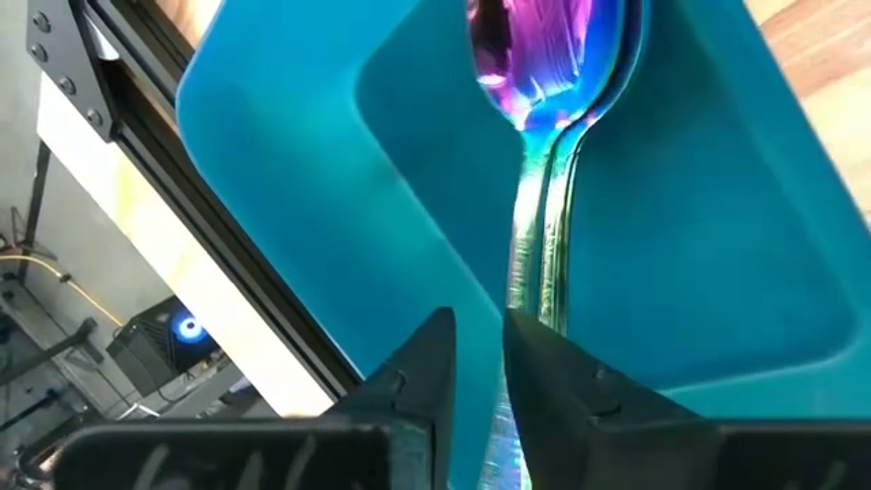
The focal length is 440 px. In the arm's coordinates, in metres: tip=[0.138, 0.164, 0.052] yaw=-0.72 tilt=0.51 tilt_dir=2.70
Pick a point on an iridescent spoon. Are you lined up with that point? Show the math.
Iridescent spoon: at (534, 34)
Where the gripper would land: (551, 230)
Gap right in the picture ≈ -0.002 m
Gap up in the picture ≈ 0.065 m
Picture right, in the arm's axes = (cos(yaw), sin(yaw)) = (cos(-0.72), sin(-0.72)) = (0.752, -0.659)
Picture up, in the arm's axes = (-sin(yaw), cos(yaw)) = (0.659, 0.752)
Move = gap right × picture right + gap up × picture up = -0.002 × (0.752, -0.659) + 0.065 × (0.659, 0.752) = (0.041, 0.050) m
Target = tip + move = (0.138, 0.164) + (0.041, 0.050) = (0.179, 0.214) m
Length of the move = √(0.041² + 0.050²) = 0.065 m
Lined up (within 0.02 m)? 0.065 ≥ 0.02, so no
